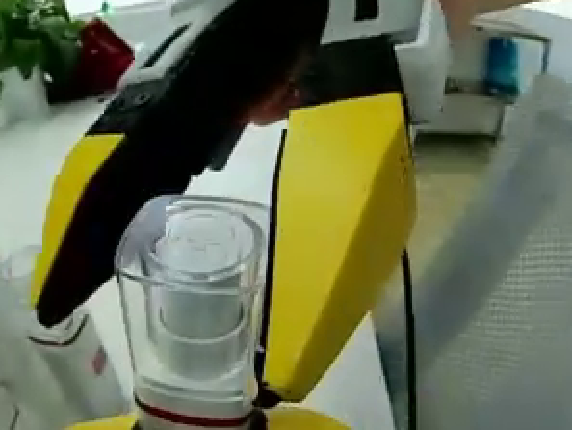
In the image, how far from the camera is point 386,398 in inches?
9.28

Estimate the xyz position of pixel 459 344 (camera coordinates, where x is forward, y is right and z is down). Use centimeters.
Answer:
(23.1, 11.2, 7.7)

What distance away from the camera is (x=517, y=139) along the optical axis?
0.209 metres

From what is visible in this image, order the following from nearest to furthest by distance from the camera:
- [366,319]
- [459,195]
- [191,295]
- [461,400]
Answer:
[191,295] → [461,400] → [366,319] → [459,195]

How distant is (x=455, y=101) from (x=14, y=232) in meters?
2.575

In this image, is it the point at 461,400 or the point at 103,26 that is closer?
the point at 461,400

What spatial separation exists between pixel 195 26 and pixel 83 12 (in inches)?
96.00

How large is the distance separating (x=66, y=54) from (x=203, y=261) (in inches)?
35.60

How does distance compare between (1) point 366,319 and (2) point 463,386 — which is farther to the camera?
(1) point 366,319

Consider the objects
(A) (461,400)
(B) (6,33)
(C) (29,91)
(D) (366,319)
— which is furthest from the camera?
(C) (29,91)

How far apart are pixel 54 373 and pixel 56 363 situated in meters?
0.012

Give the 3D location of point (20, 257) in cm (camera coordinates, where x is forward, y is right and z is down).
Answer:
(15.8, -12.1, 2.0)

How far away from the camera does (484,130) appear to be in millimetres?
2546

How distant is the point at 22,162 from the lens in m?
0.558

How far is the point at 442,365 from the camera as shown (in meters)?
0.237

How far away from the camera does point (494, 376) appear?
0.202 metres

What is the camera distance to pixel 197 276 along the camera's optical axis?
0.207 feet

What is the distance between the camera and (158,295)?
0.063 m

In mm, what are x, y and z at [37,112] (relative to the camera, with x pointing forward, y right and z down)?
(794, -559, -245)

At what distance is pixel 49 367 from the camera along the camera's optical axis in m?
0.176

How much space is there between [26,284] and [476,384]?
0.247m

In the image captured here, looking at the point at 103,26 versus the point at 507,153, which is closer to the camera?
the point at 507,153

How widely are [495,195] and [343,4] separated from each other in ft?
0.557
